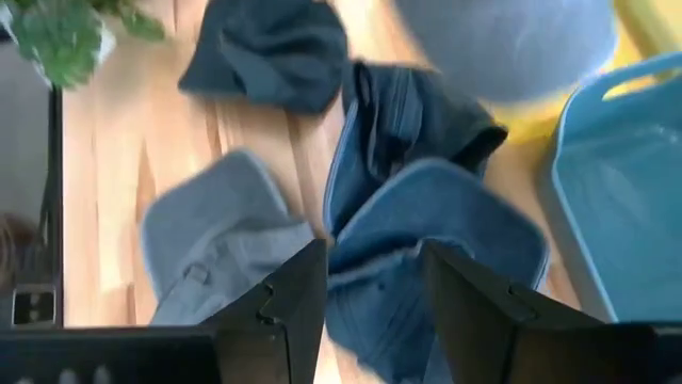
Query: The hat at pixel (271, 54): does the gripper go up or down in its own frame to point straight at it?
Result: up
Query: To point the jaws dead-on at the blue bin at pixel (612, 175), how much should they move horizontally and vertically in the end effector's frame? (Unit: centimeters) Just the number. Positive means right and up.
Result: [25.8, -5.0]
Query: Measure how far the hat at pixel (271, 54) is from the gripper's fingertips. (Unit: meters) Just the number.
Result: 0.391
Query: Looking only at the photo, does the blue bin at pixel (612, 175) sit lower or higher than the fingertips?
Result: higher
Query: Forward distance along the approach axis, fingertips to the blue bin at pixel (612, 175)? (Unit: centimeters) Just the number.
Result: 23.7
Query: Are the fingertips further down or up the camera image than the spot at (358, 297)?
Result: up
